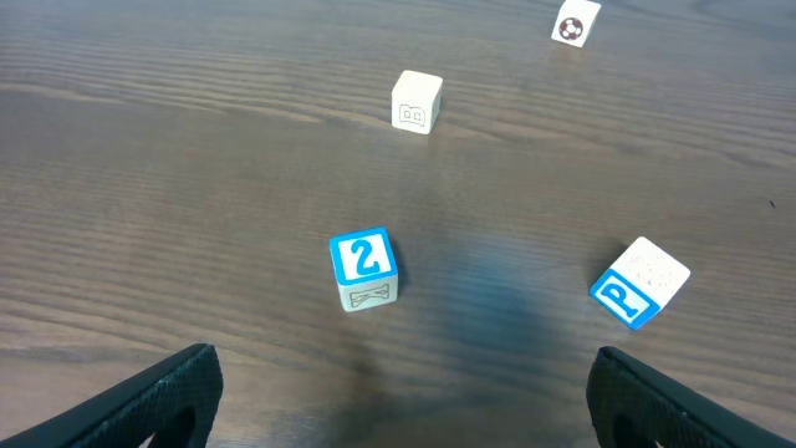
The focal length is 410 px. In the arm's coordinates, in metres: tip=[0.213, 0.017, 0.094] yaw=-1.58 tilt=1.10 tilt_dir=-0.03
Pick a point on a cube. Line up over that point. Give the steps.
Cube: pixel (637, 286)
Spot straight below the gripper: (390, 444)
Error right in the image ≈ 0.119 m
Error up in the image ≈ 0.065 m
Image right, in the arm's axes = (cos(yaw), sin(yaw)) = (cos(-1.58), sin(-1.58)) = (-0.009, -1.000)
Image up, in the arm's axes = (-sin(yaw), cos(yaw)) = (1.000, -0.009)
Move = error right * image right + error up * image up = 0.119 * (-0.009, -1.000) + 0.065 * (1.000, -0.009) = (0.064, -0.120) m
Target = tip + move = (0.213, 0.017) + (0.064, -0.120) = (0.277, -0.103) m
Length of the move = sqrt(0.064^2 + (-0.120)^2) = 0.136 m
Lined up before moving (within 0.02 m)? 0.136 >= 0.02, so no
